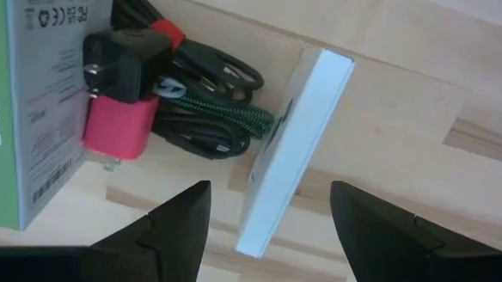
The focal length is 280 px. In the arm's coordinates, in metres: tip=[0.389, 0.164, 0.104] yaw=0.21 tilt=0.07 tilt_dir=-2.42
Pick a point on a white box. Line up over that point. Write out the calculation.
White box: at (296, 150)
Spot straight below the gripper: (270, 157)
Gap right in the picture ≈ 0.012 m
Gap up in the picture ≈ 0.005 m
Picture right, in the arm's axes = (cos(yaw), sin(yaw)) = (cos(0.21), sin(0.21)) = (0.978, 0.208)
Picture up, in the arm's axes = (-sin(yaw), cos(yaw)) = (-0.208, 0.978)
Move = gap right × picture right + gap up × picture up = 0.012 × (0.978, 0.208) + 0.005 × (-0.208, 0.978) = (0.011, 0.007) m
New position = tip + move = (0.389, 0.164) + (0.011, 0.007) = (0.400, 0.171) m
Length of the move = √(0.011² + 0.007²) = 0.013 m
Already lined up (within 0.02 m)? 0.013 < 0.02, so yes
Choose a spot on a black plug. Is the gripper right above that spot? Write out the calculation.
Black plug: at (124, 50)
Spot straight below the gripper: (270, 157)
Gap right in the picture ≈ -0.074 m
Gap up in the picture ≈ 0.048 m
Picture right, in the arm's axes = (cos(yaw), sin(yaw)) = (cos(0.21), sin(0.21)) = (0.978, 0.208)
Picture up, in the arm's axes = (-sin(yaw), cos(yaw)) = (-0.208, 0.978)
Move = gap right × picture right + gap up × picture up = -0.074 × (0.978, 0.208) + 0.048 × (-0.208, 0.978) = (-0.082, 0.032) m
New position = tip + move = (0.389, 0.164) + (-0.082, 0.032) = (0.307, 0.196) m
Length of the move = √((-0.082)² + 0.032²) = 0.088 m
Lined up (within 0.02 m)? 0.088 ≥ 0.02, so no
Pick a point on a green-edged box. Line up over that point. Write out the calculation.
Green-edged box: at (28, 98)
Spot straight below the gripper: (270, 157)
Gap right in the picture ≈ -0.096 m
Gap up in the picture ≈ 0.033 m
Picture right, in the arm's axes = (cos(yaw), sin(yaw)) = (cos(0.21), sin(0.21)) = (0.978, 0.208)
Picture up, in the arm's axes = (-sin(yaw), cos(yaw)) = (-0.208, 0.978)
Move = gap right × picture right + gap up × picture up = -0.096 × (0.978, 0.208) + 0.033 × (-0.208, 0.978) = (-0.101, 0.012) m
New position = tip + move = (0.389, 0.164) + (-0.101, 0.012) = (0.288, 0.176) m
Length of the move = √((-0.101)² + 0.012²) = 0.102 m
Already lined up (within 0.02 m)? 0.102 ≥ 0.02, so no
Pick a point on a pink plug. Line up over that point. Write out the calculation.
Pink plug: at (120, 127)
Spot straight below the gripper: (270, 157)
Gap right in the picture ≈ -0.087 m
Gap up in the picture ≈ 0.004 m
Picture right, in the arm's axes = (cos(yaw), sin(yaw)) = (cos(0.21), sin(0.21)) = (0.978, 0.208)
Picture up, in the arm's axes = (-sin(yaw), cos(yaw)) = (-0.208, 0.978)
Move = gap right × picture right + gap up × picture up = -0.087 × (0.978, 0.208) + 0.004 × (-0.208, 0.978) = (-0.086, -0.014) m
New position = tip + move = (0.389, 0.164) + (-0.086, -0.014) = (0.303, 0.150) m
Length of the move = √((-0.086)² + (-0.014)²) = 0.087 m
Already lined up (within 0.02 m)? 0.087 ≥ 0.02, so no
